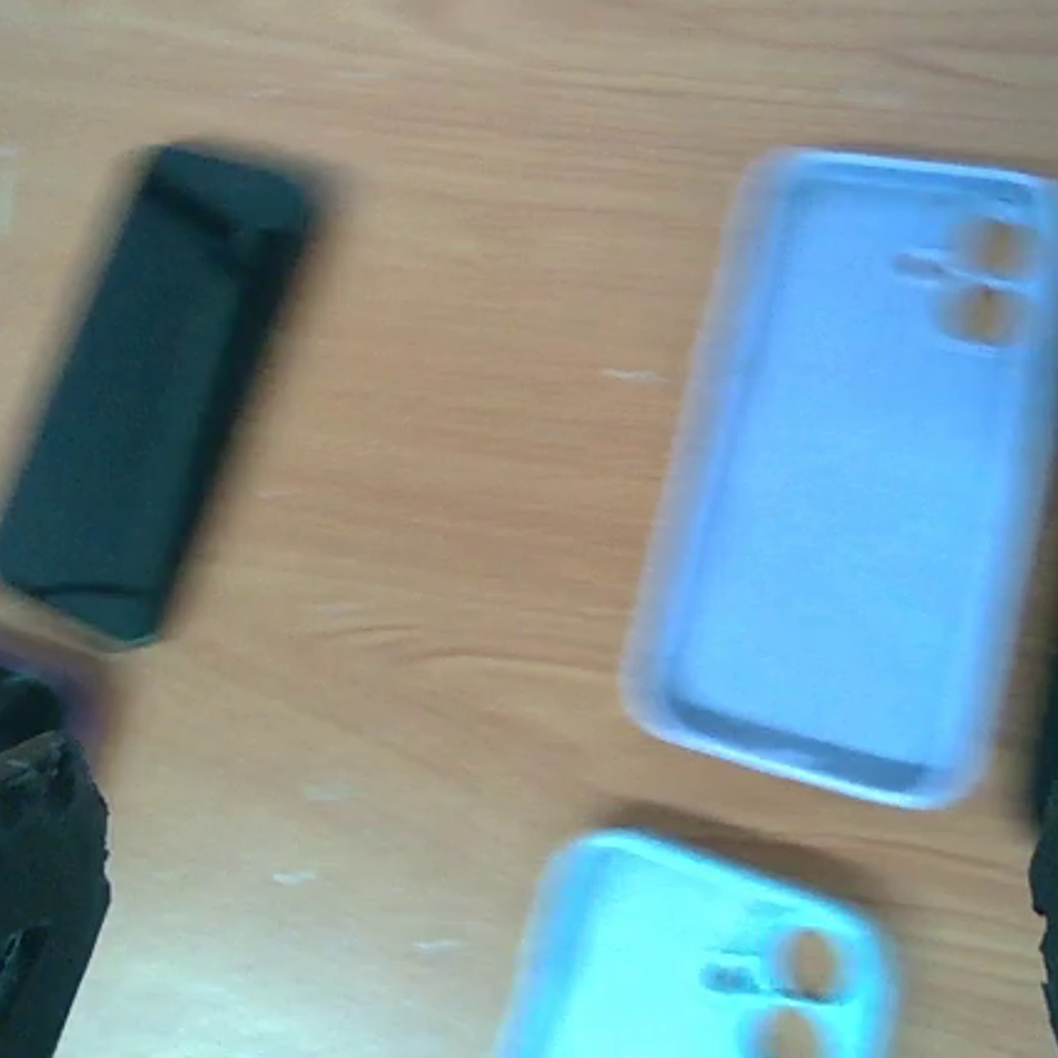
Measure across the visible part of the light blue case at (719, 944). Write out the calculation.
True size ≈ 8.5 cm
Opposite edges: (525, 944), (887, 944)
Size in pixels = 887 − 525 = 362 px
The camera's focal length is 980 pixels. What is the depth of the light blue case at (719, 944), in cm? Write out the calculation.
Distance from the camera = focal length × true size / size in pixels = 980 × 8.5 / 362 = 23.0 cm
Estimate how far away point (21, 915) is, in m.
0.081
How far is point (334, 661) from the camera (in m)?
0.264
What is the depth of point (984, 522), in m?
0.225
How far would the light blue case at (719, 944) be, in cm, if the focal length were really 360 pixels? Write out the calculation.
Distance from the camera = focal length × true size / size in pixels = 360 × 8.5 / 362 = 8.5 cm
